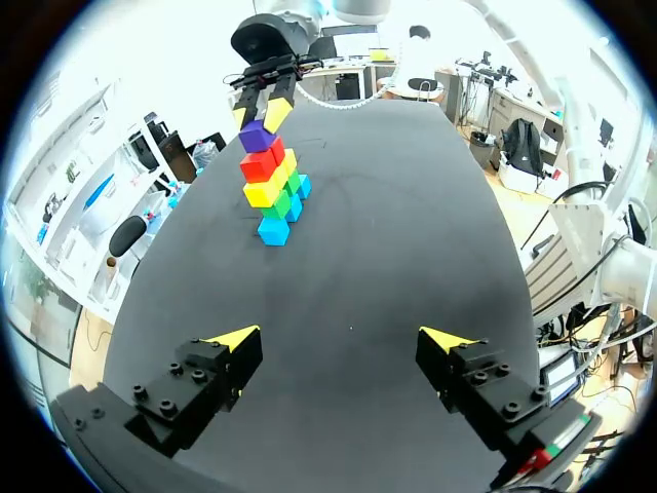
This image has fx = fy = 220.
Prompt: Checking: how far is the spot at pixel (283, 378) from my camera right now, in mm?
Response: 191 mm or so.

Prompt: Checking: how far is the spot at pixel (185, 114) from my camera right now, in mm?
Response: 1634 mm or so.

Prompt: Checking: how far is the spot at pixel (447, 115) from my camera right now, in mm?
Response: 2199 mm or so.

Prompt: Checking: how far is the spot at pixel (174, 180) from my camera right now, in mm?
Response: 1251 mm or so.

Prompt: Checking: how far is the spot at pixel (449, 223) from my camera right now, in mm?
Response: 283 mm or so.

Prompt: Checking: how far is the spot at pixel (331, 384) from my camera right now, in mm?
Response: 184 mm or so.

